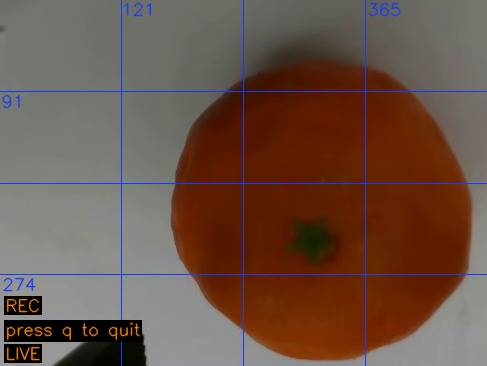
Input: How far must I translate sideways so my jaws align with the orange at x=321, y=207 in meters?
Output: left 0.004m
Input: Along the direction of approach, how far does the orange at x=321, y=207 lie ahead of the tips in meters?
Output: 0.014m
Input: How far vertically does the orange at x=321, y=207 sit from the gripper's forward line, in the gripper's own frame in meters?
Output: up 0.023m
